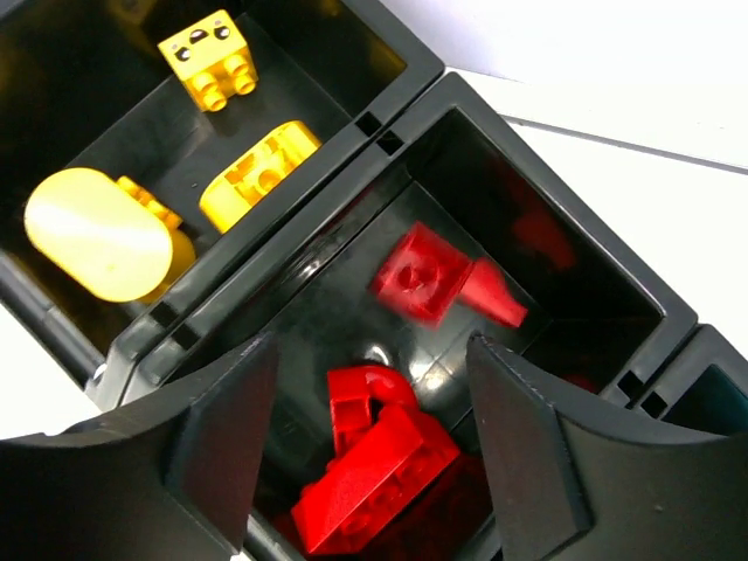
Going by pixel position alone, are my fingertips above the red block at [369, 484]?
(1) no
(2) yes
2
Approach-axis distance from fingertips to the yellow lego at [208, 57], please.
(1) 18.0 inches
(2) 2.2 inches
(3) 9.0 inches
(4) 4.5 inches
4
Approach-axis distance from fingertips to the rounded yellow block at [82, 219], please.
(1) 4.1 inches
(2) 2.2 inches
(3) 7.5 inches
2
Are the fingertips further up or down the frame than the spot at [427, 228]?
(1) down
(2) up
1
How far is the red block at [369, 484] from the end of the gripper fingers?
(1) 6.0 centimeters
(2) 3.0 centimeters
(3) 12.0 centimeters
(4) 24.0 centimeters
1
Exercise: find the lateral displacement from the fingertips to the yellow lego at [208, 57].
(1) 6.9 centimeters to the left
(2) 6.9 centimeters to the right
1
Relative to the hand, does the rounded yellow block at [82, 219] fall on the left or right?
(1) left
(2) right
1
